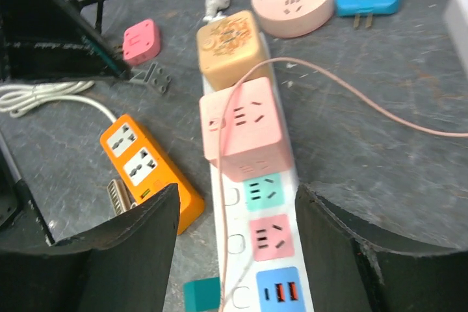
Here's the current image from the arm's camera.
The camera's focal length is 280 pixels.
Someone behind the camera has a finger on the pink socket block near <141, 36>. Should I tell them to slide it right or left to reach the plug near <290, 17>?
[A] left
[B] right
[B]
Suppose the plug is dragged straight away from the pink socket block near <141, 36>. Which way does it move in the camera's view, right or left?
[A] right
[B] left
[A]
